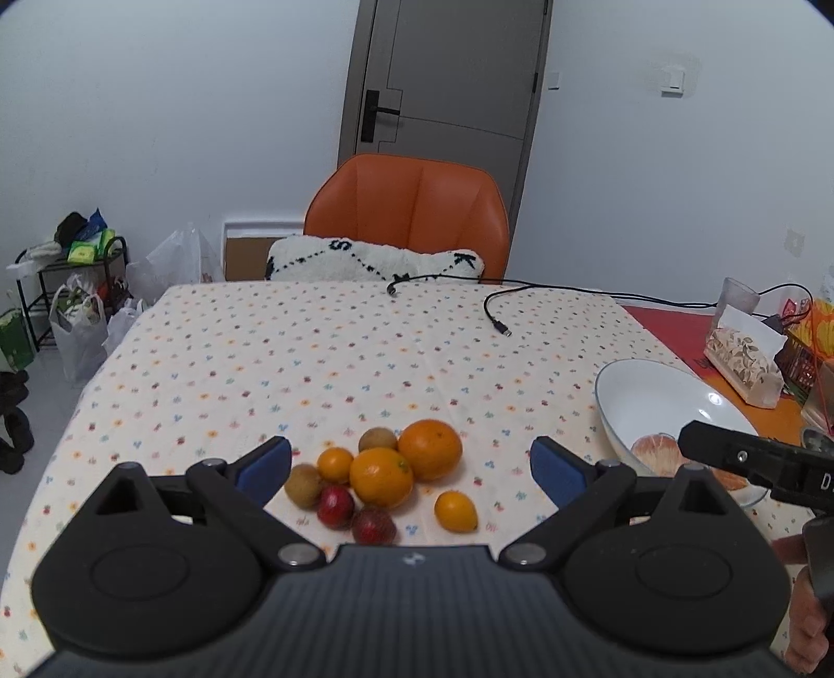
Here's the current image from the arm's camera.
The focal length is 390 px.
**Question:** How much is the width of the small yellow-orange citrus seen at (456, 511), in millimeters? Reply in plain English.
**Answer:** The width across the small yellow-orange citrus seen at (456, 511) works out to 26 millimeters.

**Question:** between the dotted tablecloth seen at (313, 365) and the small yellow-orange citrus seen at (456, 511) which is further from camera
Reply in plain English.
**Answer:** Comparing how far the dotted tablecloth seen at (313, 365) and the small yellow-orange citrus seen at (456, 511) are from the camera, the farther is the dotted tablecloth.

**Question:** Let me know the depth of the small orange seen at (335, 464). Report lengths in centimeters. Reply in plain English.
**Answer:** The distance from the camera to the small orange seen at (335, 464) is 22.7 centimeters.

